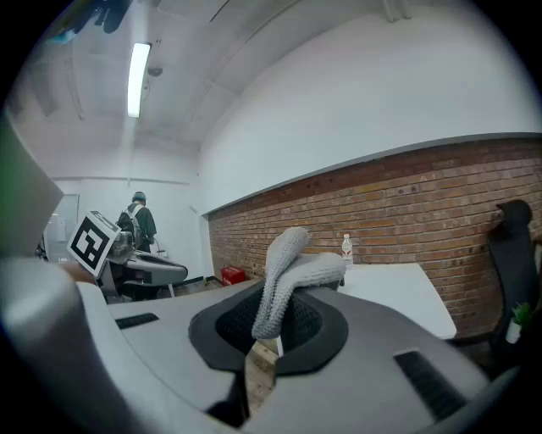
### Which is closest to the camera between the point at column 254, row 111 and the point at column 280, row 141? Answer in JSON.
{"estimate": "point at column 280, row 141"}

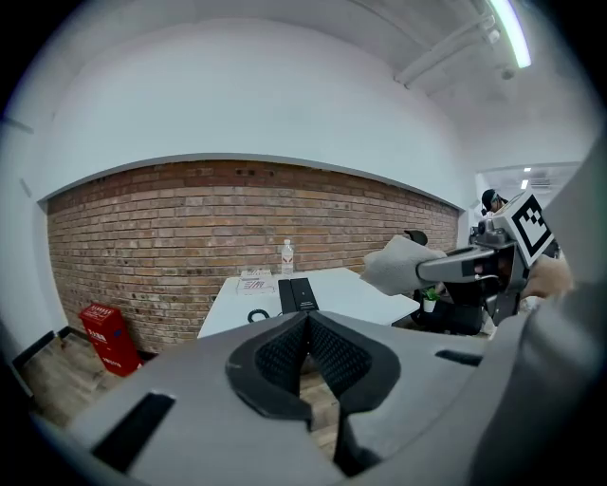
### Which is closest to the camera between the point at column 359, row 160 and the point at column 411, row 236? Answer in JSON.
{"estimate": "point at column 359, row 160"}

